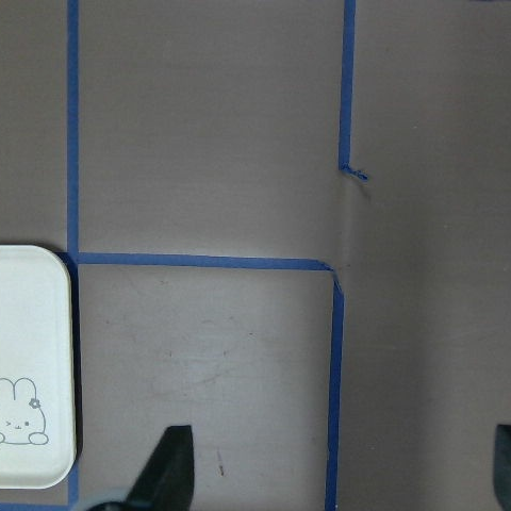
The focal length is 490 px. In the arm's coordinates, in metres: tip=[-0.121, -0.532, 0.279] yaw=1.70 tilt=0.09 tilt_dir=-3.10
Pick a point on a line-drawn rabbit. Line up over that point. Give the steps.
Line-drawn rabbit: pixel (15, 417)
Where the gripper would land: (324, 312)
Offset right in the image ~ -0.285 m
Offset up in the image ~ -0.092 m
Image right, in the arm's axes = (cos(yaw), sin(yaw)) = (cos(1.70), sin(1.70)) = (-0.129, 0.992)
Image up, in the arm's axes = (-sin(yaw), cos(yaw)) = (-0.992, -0.129)
Move = offset right * image right + offset up * image up = -0.285 * (-0.129, 0.992) + (-0.092) * (-0.992, -0.129) = (0.128, -0.271) m
Goal = tip + move = (-0.121, -0.532) + (0.128, -0.271) = (0.007, -0.803) m
Length of the move = sqrt(0.128**2 + (-0.271)**2) = 0.300 m
Lined up already (within 0.02 m)? 0.300 >= 0.02, so no
